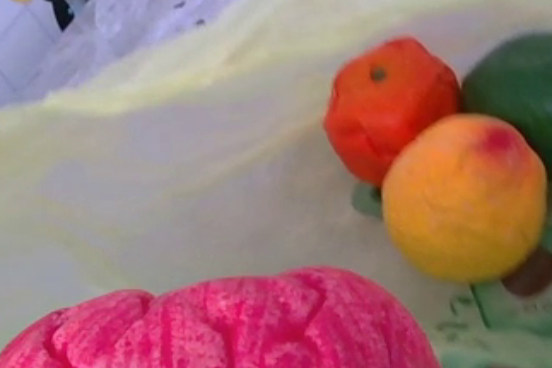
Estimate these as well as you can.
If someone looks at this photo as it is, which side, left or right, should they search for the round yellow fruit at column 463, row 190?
right

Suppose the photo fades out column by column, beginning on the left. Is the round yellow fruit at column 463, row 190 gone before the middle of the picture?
no

